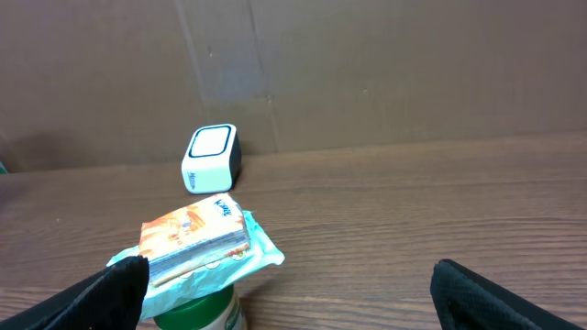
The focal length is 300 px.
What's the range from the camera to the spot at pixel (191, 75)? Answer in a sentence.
The camera is separated from the spot at pixel (191, 75) by 0.608 m.
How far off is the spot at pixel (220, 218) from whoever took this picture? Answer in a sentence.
The spot at pixel (220, 218) is at a depth of 0.220 m.
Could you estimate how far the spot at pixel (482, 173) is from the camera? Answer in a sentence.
The depth of the spot at pixel (482, 173) is 0.443 m.
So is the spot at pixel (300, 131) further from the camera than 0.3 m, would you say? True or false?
true
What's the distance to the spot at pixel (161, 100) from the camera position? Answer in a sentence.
The estimated depth of the spot at pixel (161, 100) from the camera is 0.648 m.
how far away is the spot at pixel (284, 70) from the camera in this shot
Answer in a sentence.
The depth of the spot at pixel (284, 70) is 0.565 m.
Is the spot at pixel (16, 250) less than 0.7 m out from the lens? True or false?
true
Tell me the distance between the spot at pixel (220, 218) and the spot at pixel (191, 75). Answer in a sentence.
In the real scene, the spot at pixel (220, 218) and the spot at pixel (191, 75) are separated by 0.472 m, point to point.
